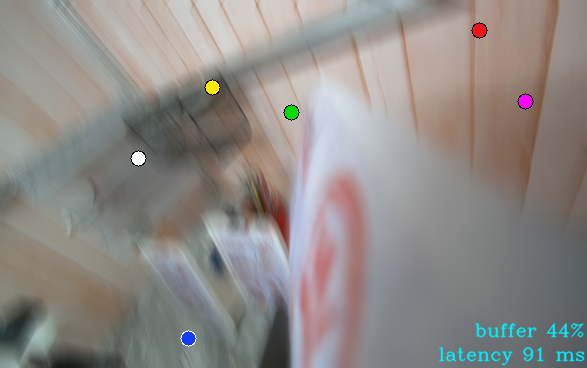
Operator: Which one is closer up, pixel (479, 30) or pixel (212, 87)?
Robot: pixel (479, 30)
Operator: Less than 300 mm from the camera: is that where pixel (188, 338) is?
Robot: no
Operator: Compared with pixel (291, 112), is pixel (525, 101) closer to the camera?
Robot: yes
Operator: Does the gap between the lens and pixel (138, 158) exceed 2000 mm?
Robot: no
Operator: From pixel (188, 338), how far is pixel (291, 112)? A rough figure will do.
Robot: 546 mm
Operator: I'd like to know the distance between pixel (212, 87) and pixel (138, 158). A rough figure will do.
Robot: 399 mm
